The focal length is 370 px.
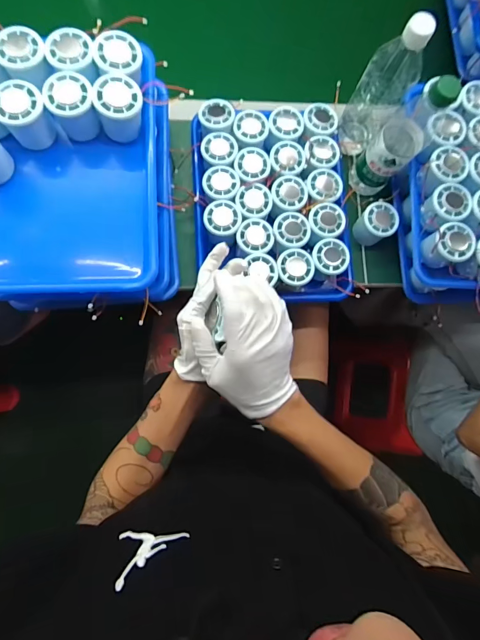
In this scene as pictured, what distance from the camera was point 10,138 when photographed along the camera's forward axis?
1.509ft

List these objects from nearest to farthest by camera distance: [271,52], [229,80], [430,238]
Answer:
[430,238]
[271,52]
[229,80]

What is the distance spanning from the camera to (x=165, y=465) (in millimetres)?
432

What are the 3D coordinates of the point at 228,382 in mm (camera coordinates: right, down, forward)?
(-11, 63, 365)

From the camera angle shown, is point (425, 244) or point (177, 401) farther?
point (425, 244)

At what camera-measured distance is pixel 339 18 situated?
0.682 metres

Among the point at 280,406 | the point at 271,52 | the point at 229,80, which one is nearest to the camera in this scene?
the point at 280,406

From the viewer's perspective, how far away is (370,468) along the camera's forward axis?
1.348 feet

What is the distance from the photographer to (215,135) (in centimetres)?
57.1

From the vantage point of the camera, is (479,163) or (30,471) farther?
(30,471)

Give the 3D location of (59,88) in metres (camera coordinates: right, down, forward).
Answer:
(-0.213, -0.273, 0.425)

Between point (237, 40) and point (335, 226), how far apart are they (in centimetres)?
52.0

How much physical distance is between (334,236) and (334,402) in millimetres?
799

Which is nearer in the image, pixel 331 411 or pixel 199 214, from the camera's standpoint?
pixel 199 214

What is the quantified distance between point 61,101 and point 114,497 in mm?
464

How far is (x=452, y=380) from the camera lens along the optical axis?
0.812 meters

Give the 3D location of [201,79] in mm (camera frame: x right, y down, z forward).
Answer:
(-91, -568, 853)

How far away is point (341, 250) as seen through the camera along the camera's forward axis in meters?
0.560

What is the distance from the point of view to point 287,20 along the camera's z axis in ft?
2.323

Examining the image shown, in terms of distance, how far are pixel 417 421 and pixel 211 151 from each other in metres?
0.707

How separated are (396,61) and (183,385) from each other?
1.662 ft

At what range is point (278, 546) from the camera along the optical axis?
41.9 cm

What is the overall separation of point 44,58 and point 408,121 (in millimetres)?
491
